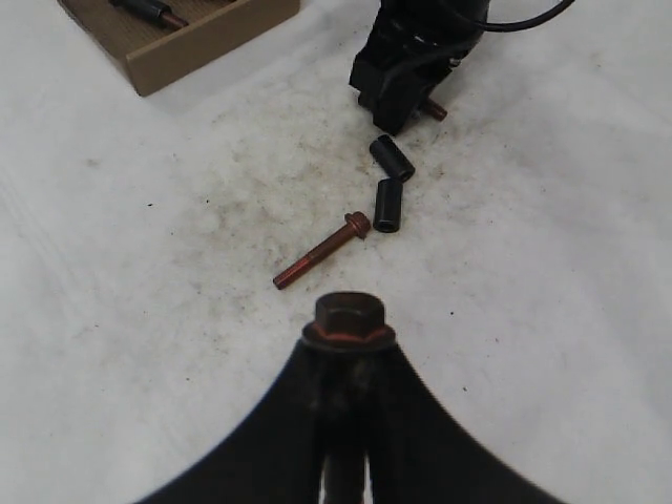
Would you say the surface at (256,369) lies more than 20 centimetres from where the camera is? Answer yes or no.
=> Yes
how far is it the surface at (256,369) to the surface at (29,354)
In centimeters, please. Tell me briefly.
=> Somewhere around 13.1 centimetres.
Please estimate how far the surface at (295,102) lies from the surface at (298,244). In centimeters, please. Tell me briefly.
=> Just about 11.8 centimetres.
